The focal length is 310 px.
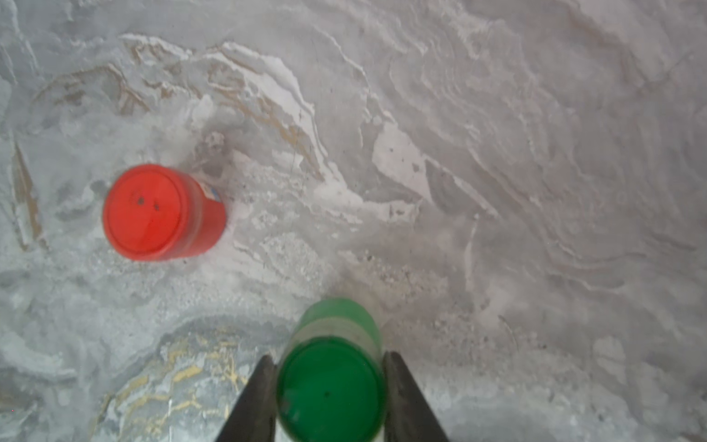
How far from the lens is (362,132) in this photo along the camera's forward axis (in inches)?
5.54

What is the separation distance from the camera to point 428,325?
0.444 feet

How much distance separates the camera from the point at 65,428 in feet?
0.447

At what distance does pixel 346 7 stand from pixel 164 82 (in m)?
0.098

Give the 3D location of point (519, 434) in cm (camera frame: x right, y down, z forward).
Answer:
(6.4, 7.7, 13.2)

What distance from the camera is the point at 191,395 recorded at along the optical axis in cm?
13.6

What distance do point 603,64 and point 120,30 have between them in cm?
23.7

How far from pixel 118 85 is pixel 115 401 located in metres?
0.142

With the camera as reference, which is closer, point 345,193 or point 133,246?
point 133,246

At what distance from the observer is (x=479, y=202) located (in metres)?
0.138

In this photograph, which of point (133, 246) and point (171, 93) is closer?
point (133, 246)

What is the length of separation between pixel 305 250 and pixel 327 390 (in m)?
0.066

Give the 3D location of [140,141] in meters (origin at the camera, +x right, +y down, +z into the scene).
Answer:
(-0.107, -0.037, 0.144)

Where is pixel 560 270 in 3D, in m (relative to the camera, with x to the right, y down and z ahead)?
(0.085, 0.018, 0.136)

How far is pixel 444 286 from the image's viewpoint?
0.136m

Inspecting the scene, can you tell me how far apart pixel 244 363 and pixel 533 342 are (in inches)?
4.78

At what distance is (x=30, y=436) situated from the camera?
136 millimetres

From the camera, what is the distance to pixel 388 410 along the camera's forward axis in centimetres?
8.6

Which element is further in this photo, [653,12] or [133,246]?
[653,12]

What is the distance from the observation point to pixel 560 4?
14.3cm
